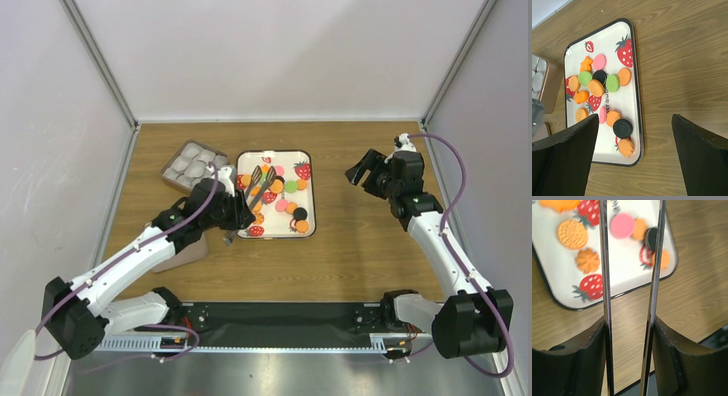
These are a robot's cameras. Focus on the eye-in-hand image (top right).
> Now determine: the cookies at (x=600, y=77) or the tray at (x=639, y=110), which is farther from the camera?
The cookies.
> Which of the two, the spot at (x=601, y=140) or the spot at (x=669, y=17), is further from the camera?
The spot at (x=601, y=140).
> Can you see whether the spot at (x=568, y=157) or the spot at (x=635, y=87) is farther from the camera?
The spot at (x=635, y=87).
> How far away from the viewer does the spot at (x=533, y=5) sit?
Roughly 59.2 cm.
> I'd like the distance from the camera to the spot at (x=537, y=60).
Roughly 58.1 cm.
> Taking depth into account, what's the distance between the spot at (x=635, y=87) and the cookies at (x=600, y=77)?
Roughly 11.4 cm.
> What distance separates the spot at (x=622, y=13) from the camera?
Roughly 41.2 cm.
